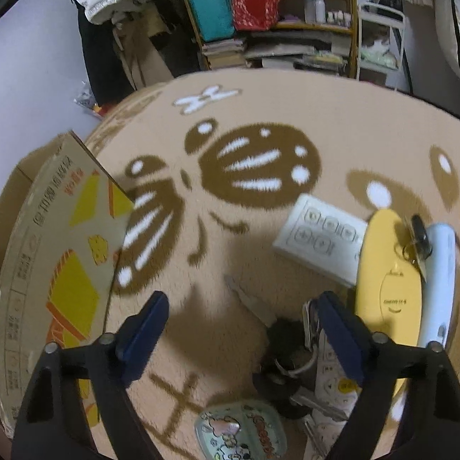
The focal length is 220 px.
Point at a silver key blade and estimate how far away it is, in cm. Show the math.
Location: (256, 305)
Endpoints: (224, 274), (274, 322)
Size in the image = √((274 - 224)² + (322 - 274)²) = 69 px
Actual size ≈ 5.1 cm
Depth = focal length × actual size / size in the image = 220 × 5.1 / 69 = 16.3 cm
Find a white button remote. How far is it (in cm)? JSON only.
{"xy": [319, 235], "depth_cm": 14.7}
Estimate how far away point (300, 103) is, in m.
0.241
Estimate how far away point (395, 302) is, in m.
0.112
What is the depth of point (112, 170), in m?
0.246
